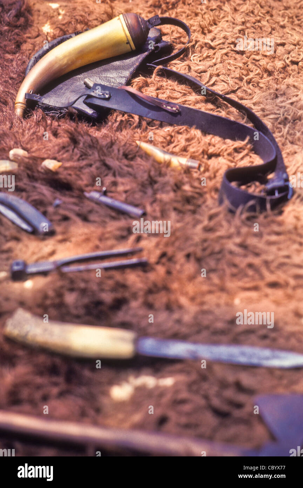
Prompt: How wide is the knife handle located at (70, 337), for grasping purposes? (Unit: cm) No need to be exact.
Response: Just about 3 cm.

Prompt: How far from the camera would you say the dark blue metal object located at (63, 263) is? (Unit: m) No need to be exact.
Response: It's roughly 0.46 m from the lens.

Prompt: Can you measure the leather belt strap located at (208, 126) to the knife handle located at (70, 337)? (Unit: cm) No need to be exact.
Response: I'd say 39 cm.

